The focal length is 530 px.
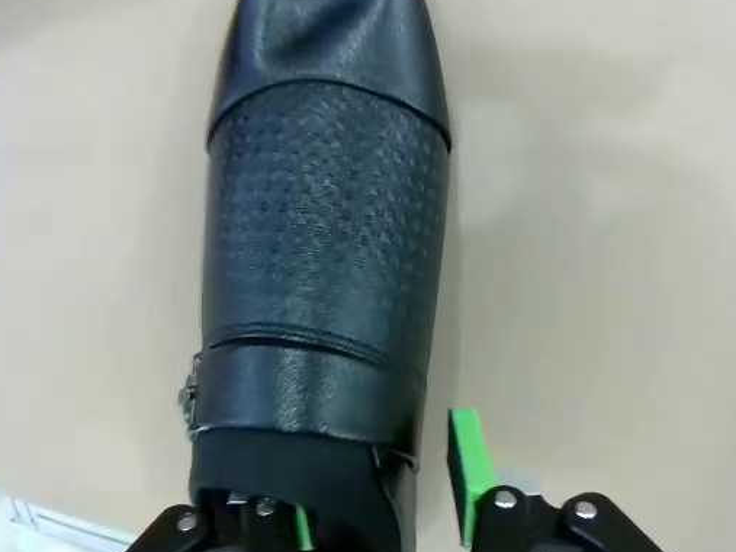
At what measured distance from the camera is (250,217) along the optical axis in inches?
5.59

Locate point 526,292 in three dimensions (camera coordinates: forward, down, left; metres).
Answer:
(0.193, 0.006, -0.059)

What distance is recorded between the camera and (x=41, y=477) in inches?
11.35

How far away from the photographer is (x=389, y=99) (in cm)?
14.5

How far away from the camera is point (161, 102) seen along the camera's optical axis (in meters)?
0.20

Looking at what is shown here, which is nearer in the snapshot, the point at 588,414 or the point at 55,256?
the point at 588,414

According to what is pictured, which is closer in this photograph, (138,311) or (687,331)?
(687,331)

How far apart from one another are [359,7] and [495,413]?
0.528 ft

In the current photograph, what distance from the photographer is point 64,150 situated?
8.46 inches

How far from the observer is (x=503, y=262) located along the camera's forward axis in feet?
0.63

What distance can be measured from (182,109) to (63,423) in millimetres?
197

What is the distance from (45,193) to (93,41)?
0.08 metres

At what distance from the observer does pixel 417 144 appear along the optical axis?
0.15m

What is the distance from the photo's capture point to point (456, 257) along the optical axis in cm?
19.5

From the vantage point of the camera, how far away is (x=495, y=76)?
0.567 ft

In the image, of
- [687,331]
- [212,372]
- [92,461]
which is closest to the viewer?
[212,372]

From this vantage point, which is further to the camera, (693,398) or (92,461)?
(92,461)

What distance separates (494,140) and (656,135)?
61 mm

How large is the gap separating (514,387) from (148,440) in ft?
0.61

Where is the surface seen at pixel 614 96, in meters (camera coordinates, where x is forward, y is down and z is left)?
(0.166, -0.064, -0.087)

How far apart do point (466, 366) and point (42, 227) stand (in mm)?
213

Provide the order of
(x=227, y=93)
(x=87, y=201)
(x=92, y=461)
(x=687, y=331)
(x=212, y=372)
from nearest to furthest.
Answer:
(x=212, y=372)
(x=227, y=93)
(x=687, y=331)
(x=87, y=201)
(x=92, y=461)

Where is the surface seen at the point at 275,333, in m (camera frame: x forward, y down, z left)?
(0.133, 0.015, 0.024)
